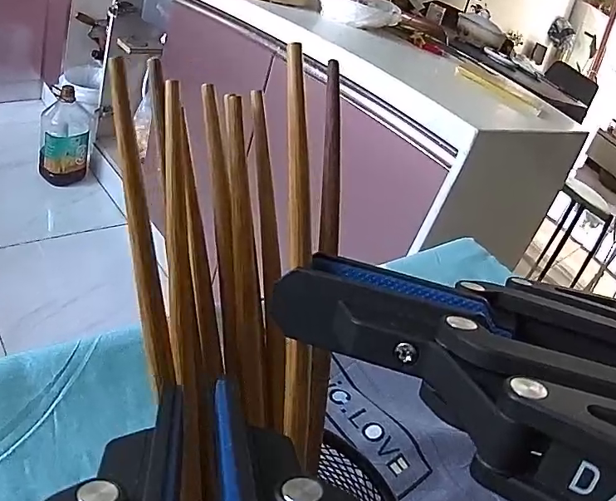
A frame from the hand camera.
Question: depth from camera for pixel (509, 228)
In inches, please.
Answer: Approximately 39.2in.

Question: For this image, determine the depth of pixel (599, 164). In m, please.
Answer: Somewhere near 4.098m.

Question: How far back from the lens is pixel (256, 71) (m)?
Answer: It's about 0.945m away.

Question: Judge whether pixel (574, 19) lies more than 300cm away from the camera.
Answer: Yep

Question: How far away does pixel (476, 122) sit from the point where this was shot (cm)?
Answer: Depth: 68.2cm.

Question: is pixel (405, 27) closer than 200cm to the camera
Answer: Yep

